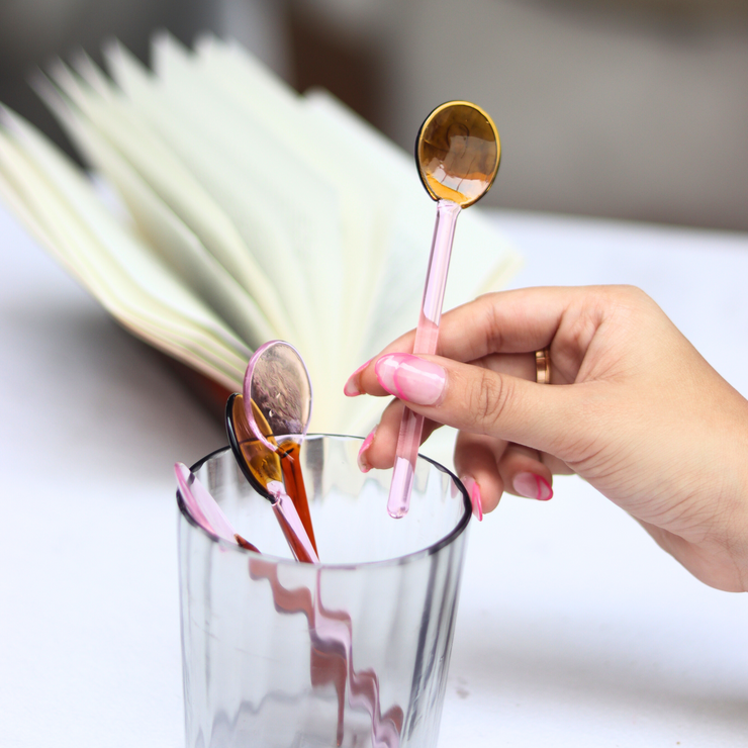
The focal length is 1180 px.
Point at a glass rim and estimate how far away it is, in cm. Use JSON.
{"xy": [347, 565], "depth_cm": 28.1}
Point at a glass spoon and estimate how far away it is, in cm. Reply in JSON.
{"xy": [454, 189], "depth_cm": 36.1}
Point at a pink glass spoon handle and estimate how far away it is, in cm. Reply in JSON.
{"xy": [424, 346], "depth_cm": 36.4}
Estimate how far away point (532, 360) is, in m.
0.469
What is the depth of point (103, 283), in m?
0.471
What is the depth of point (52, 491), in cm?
47.6
